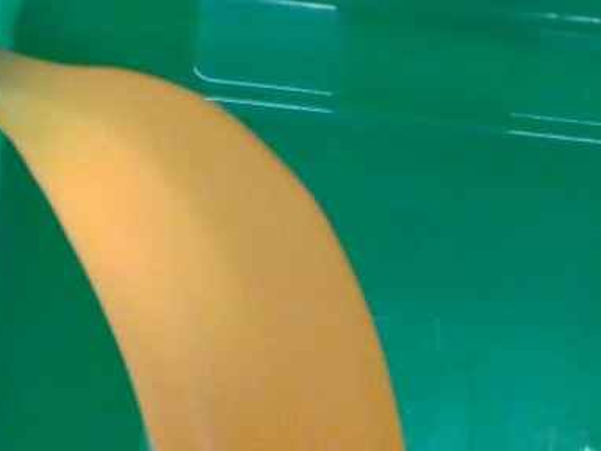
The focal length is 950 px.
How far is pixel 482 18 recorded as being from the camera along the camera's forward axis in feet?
0.748

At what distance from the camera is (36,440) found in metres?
0.284

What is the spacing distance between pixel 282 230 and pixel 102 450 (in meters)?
0.236

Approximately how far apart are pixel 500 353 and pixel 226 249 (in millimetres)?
258

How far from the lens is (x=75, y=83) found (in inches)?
5.34

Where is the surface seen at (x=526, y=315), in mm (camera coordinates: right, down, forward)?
(85, 34, 361)

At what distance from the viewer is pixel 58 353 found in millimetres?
289

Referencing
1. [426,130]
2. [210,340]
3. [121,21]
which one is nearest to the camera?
[210,340]

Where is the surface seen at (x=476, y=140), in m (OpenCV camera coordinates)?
(0.065, -0.032, 0.354)

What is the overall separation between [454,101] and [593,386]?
120 mm

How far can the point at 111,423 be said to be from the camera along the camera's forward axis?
34.5cm

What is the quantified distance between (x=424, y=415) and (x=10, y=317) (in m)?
0.175

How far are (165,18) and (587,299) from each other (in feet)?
0.634

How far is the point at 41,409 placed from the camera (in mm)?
284

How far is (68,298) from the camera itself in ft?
0.951

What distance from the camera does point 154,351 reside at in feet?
0.412

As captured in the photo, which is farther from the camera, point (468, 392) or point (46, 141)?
point (468, 392)

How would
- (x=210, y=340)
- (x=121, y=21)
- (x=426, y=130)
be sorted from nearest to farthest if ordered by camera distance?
(x=210, y=340)
(x=121, y=21)
(x=426, y=130)

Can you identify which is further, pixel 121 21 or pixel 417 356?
pixel 417 356

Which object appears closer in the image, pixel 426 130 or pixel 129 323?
pixel 129 323

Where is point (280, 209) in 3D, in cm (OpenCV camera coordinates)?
(-0.3, -0.2, 12.9)

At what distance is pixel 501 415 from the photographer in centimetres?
36.6

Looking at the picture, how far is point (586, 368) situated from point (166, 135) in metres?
0.272
